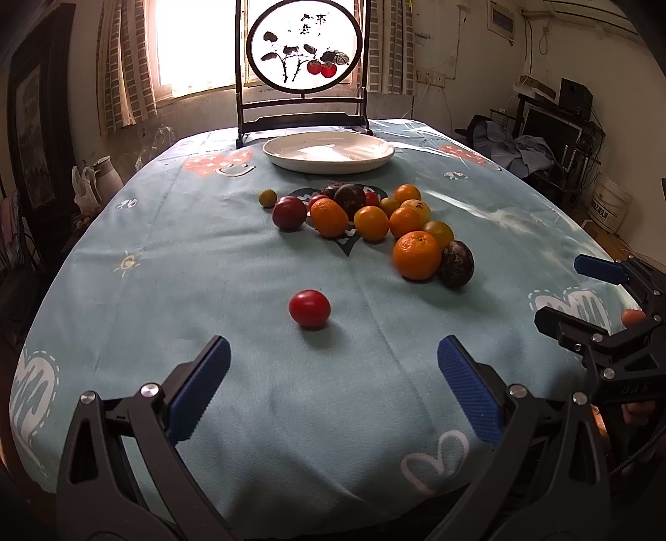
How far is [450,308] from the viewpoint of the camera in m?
0.203

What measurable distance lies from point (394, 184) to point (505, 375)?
0.334 m

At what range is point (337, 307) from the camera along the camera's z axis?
207 mm

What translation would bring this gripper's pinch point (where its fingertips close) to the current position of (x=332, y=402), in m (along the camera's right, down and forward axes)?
(0.000, 0.050, 0.009)

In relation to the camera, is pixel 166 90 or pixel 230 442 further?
pixel 166 90

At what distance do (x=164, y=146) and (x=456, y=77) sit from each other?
1.646 m

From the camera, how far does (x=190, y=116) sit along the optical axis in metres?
0.982

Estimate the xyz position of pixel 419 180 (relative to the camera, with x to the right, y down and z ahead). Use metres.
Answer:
(0.149, -0.144, 0.409)

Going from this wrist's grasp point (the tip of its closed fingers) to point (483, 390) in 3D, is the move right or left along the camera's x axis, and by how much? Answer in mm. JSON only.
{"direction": "right", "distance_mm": 50}

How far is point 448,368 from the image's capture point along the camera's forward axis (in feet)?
0.323

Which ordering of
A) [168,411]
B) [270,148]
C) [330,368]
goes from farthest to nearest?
[270,148]
[330,368]
[168,411]

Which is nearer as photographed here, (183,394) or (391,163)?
(183,394)

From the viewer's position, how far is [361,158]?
47.5 centimetres

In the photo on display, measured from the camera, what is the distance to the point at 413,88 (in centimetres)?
100.1

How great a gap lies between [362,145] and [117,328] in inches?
21.82

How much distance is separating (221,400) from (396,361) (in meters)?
0.121

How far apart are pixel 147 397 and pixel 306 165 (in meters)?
0.373

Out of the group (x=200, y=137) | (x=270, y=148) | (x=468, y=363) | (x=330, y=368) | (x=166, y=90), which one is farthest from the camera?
(x=166, y=90)

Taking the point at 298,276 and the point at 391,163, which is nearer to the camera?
the point at 298,276

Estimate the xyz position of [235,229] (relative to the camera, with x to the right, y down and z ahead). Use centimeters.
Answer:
(-11.7, -4.2, 28.9)

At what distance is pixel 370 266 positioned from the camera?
245 millimetres

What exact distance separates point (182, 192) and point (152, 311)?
0.818 feet

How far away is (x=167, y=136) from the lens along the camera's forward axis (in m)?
0.926

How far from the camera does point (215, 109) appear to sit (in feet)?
3.293

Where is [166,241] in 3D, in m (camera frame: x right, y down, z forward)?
(-0.206, -0.027, 0.269)

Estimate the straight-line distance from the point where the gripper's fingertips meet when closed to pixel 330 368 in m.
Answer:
0.047

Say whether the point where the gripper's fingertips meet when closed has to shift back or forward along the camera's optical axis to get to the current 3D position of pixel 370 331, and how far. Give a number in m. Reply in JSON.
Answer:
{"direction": "forward", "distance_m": 0.058}
